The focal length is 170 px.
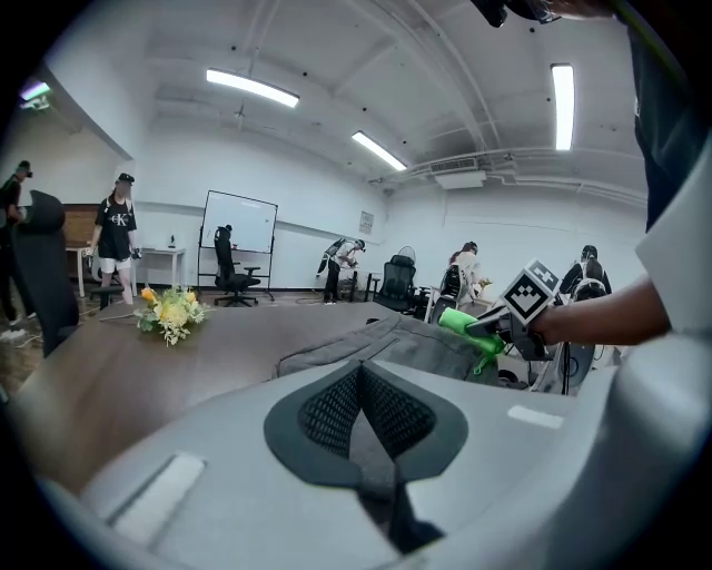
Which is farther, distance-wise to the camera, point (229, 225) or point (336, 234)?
point (336, 234)

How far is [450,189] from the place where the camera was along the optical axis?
319.9 cm

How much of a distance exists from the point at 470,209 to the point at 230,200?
14.323 ft

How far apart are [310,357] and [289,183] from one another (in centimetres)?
352.8

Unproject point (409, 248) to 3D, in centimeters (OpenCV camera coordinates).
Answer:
(120.5, -72.2, 378.5)

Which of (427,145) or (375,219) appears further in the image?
(375,219)

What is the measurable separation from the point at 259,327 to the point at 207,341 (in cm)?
15.1

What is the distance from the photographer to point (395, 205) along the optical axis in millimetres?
4299

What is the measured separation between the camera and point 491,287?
103.28 inches

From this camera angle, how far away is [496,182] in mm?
2459

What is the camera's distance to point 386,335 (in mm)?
416

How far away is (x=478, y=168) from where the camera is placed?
227.0 centimetres

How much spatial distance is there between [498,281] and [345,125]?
387.4 centimetres

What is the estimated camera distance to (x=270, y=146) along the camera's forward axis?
2.445 metres

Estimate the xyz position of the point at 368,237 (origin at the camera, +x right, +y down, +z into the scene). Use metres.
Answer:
(0.280, -1.123, 4.387)

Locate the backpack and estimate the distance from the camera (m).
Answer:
[412,341], 0.399 m

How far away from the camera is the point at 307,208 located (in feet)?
10.608

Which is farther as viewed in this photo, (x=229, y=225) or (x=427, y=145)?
(x=427, y=145)
